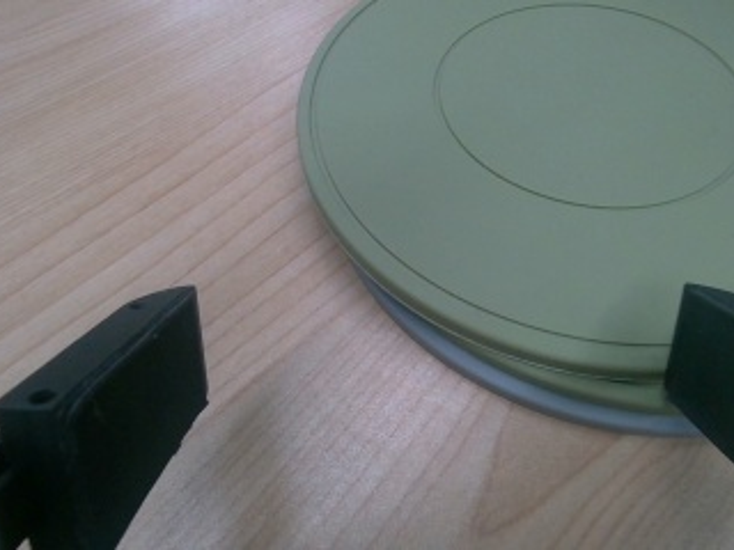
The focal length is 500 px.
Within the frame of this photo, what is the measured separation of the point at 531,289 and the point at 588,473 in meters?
0.04

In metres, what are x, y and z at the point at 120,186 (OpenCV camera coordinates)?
(-0.073, -0.026, 0.150)

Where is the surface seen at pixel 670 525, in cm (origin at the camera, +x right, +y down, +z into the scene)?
(5.9, 4.9, 9.4)

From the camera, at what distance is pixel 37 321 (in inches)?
5.04

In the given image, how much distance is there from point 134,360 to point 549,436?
0.271ft

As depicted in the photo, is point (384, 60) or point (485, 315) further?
point (384, 60)

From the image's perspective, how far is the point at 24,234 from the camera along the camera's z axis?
14.3 centimetres

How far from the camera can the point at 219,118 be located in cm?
16.2

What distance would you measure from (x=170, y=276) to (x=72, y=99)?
0.287 feet

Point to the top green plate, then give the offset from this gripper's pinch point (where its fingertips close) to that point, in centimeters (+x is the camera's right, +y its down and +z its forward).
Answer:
[606,161], offset (4.2, -3.4, -0.1)

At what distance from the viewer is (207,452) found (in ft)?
0.35

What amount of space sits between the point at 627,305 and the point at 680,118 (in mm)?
58

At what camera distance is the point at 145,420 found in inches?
2.77

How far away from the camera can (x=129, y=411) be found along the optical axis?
0.219 ft

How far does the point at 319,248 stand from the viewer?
13.3 centimetres

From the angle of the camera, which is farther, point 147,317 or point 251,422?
point 251,422

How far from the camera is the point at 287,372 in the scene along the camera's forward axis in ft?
0.38

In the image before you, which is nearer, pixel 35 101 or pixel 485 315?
pixel 485 315
